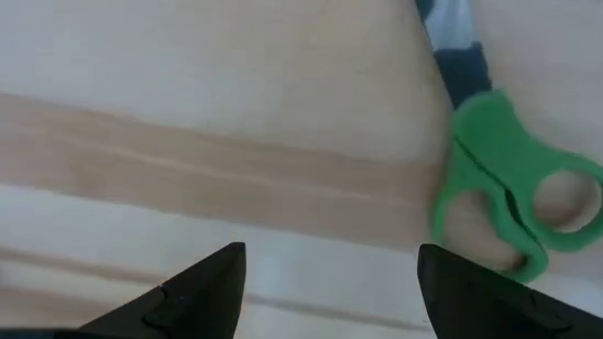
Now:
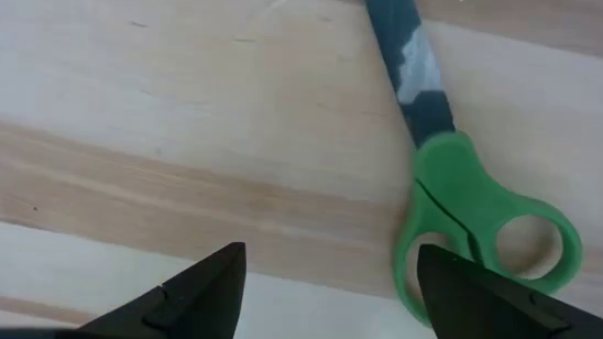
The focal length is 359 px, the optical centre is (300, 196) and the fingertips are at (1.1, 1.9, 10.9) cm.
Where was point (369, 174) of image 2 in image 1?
[406, 133]
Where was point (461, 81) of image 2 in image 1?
[498, 38]
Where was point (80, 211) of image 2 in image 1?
[136, 183]
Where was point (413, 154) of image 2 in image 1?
[450, 114]
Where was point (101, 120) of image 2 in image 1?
[153, 98]
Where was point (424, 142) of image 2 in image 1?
[461, 102]
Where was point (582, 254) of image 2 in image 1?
out of view
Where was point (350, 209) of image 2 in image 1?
[386, 168]
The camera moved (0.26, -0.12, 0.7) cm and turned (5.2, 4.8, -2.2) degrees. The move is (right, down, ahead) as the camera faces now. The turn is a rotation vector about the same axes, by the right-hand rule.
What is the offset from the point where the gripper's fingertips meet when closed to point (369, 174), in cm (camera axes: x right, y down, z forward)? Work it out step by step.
Match in image 1: (406, 133)
Lens distortion: small
Without the rotation = (406, 133) rotated by (-5.2, -4.8, 2.2) degrees = (375, 171)
Disparity in x = 375 − 369 = 6 px, too small to triangulate
Depth ≈ 11.3 cm
Right of the camera = (x − centre x) × depth / focal length = (369 − 300) × 11.3 / 359 = 2.2 cm
Down from the camera = (y − centre y) × depth / focal length = (174 − 196) × 11.3 / 359 = -0.7 cm
From the fingertips = (right, down, depth) − fingertips = (2.2, -0.7, 11.3) − (1.1, 1.9, 10.9) = (1.1, -2.6, 0.4) cm
Would closing now pinch that exact spot? no
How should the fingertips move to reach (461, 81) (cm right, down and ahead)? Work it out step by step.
Match in image 1: (498, 38)
Lens distortion: small
Without the rotation = (498, 38) rotated by (-5.2, -4.8, 2.2) degrees = (460, 87)
Disparity in y = 87 − 81 = 6 px, too small to triangulate
Depth ≈ 9.9 cm
Right of the camera = (x − centre x) × depth / focal length = (461 − 300) × 9.9 / 359 = 4.4 cm
Down from the camera = (y − centre y) × depth / focal length = (81 − 196) × 9.9 / 359 = -3.2 cm
From the fingertips = (right, down, depth) − fingertips = (4.4, -3.2, 9.9) − (1.1, 1.9, 10.9) = (3.3, -5.1, -1.0) cm
Would closing now pinch that exact spot? no
